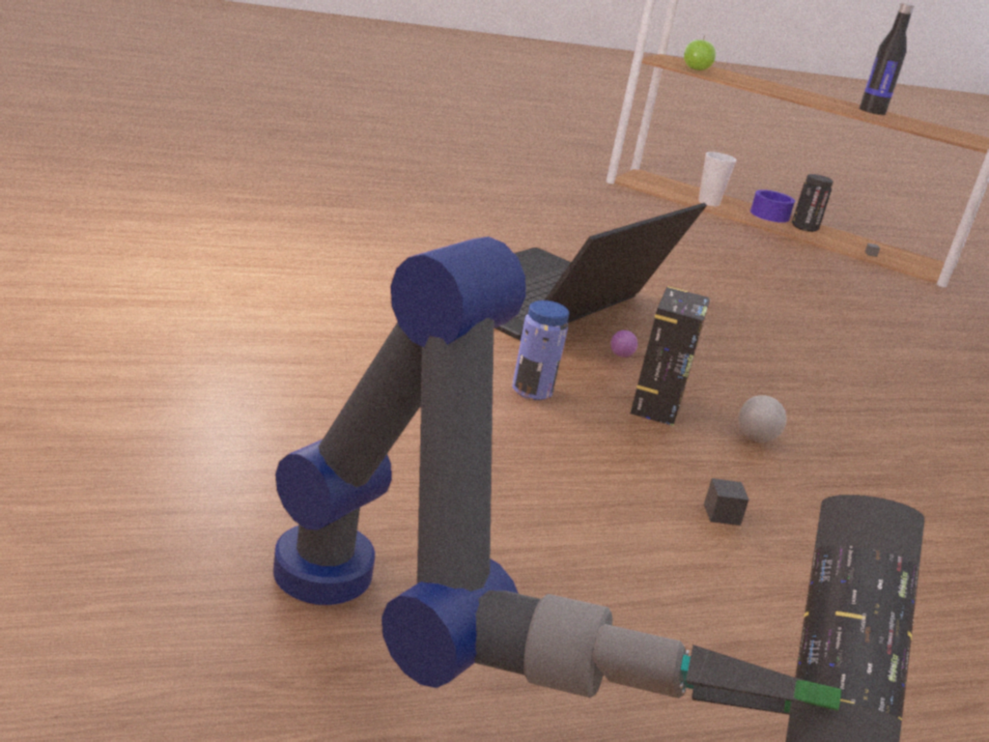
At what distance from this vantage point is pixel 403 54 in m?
3.561

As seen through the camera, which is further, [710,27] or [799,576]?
[710,27]

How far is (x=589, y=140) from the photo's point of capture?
115.54 inches

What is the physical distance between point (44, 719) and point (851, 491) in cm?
103.0

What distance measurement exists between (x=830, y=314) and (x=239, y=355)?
1142 mm

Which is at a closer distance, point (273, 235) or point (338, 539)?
point (338, 539)

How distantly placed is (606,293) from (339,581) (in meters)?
0.897

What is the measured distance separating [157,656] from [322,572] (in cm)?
17.1

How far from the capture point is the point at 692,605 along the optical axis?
3.791 ft

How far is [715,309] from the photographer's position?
6.407 ft

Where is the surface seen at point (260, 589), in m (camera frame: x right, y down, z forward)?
(-0.234, 0.219, 1.060)

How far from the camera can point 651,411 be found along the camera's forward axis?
4.977ft

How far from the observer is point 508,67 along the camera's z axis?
12.050 feet

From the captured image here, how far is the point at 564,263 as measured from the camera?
6.570ft

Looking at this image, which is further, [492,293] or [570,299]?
[570,299]

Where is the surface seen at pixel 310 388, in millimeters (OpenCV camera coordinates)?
(-250, 24, 1438)

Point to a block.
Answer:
(725, 501)

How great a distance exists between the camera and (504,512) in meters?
1.253
